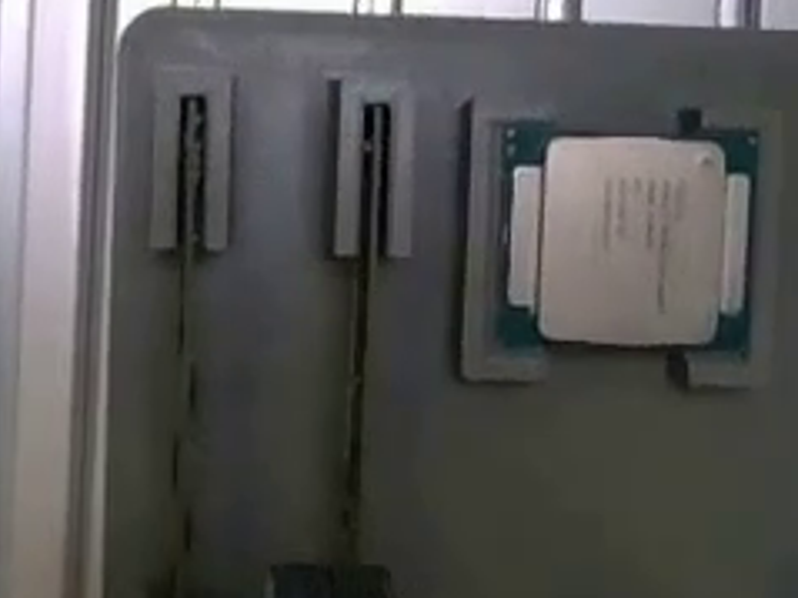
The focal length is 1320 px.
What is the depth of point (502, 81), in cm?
27.9
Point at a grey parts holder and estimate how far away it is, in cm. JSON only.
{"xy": [606, 532], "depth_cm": 28.4}
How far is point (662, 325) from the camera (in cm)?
26.9
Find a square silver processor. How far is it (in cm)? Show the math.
Position in the image: (626, 242)
Edges: (515, 242), (726, 242)
Apparent size = 726 - 515 = 211 px
True size ~ 4.3 cm
Depth = focal length * true size / apparent size = 1320 * 4.3 / 211 = 26.9 cm
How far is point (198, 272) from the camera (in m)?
0.280
